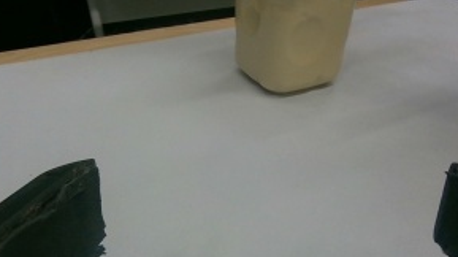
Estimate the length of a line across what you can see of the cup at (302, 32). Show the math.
True size ≈ 9.6 cm
Edge pixels: (236, 32), (347, 32)
Size in pixels = 347 − 236 = 111 px
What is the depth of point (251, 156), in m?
0.243
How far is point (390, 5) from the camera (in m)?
0.541
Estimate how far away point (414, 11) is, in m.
0.518
